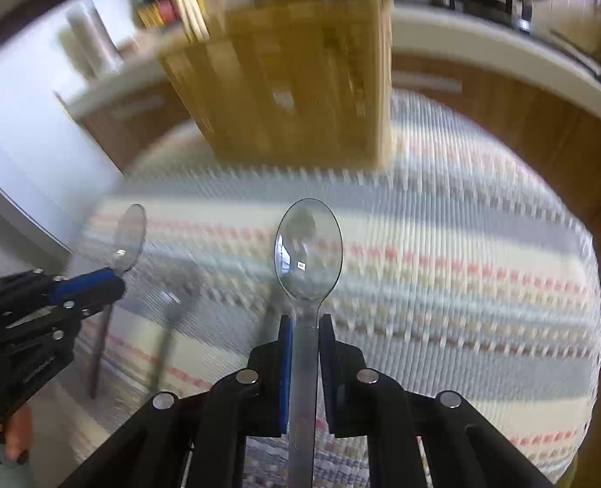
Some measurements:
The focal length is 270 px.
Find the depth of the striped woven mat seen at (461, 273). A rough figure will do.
Roughly 17 cm.

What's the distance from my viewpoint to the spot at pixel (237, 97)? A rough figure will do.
About 19 cm.

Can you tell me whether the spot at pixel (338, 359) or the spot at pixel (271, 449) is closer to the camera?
Pretty sure it's the spot at pixel (338, 359).

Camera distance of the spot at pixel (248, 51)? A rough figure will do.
15 cm or so.

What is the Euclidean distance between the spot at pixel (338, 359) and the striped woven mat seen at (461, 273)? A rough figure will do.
My estimate is 14 cm.

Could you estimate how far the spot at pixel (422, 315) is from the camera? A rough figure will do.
It's 17 cm away.

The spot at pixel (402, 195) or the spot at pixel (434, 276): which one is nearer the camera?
The nearer one is the spot at pixel (434, 276).

